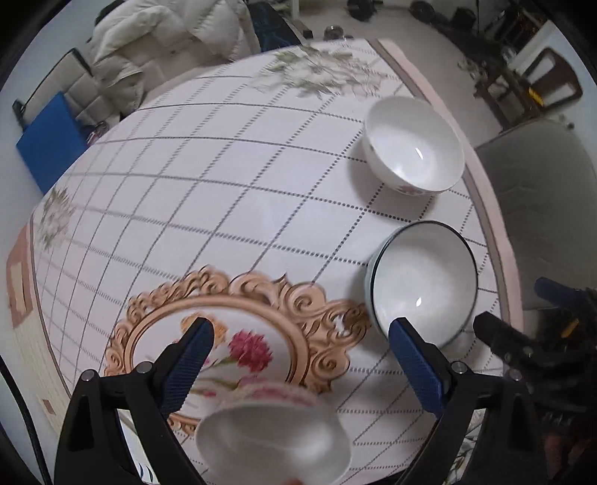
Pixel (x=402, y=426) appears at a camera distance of 216 mm.
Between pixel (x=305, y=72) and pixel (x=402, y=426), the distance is 503 mm.
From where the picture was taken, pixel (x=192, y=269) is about 231 mm away.
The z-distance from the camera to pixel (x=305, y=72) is 250 mm.
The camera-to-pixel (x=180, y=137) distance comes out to 244 mm.
